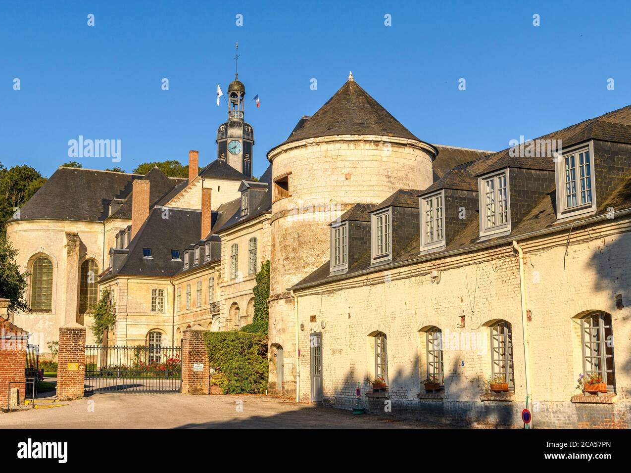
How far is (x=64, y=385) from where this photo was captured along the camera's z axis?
83.5 ft

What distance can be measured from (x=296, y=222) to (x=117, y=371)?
16071 millimetres

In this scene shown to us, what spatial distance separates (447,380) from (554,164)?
18.3 feet

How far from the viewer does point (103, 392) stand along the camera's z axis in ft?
95.0

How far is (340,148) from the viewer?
86.6 ft

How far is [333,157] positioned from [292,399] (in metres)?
8.44

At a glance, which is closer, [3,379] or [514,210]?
[514,210]

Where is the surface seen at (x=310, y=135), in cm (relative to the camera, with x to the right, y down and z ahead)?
(-17, -349, 2673)

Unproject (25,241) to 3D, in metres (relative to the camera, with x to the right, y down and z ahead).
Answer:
(-24.02, 0.43, 63.96)

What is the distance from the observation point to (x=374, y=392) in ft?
69.3

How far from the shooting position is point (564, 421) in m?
14.4

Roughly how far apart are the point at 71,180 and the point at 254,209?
33.9m

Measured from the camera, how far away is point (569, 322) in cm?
1459

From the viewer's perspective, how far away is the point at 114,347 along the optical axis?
2924 centimetres

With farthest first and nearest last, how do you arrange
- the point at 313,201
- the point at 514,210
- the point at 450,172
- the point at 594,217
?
the point at 313,201
the point at 450,172
the point at 514,210
the point at 594,217

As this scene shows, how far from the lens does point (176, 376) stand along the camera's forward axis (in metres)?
42.8

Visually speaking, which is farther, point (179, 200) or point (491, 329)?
point (179, 200)

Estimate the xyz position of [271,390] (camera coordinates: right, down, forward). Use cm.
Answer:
(-161, 567, 2845)

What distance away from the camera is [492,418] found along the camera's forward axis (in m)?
16.4

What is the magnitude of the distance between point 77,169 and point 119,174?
402cm

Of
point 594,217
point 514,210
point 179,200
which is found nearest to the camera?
point 594,217

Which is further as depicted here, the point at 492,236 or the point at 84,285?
the point at 84,285
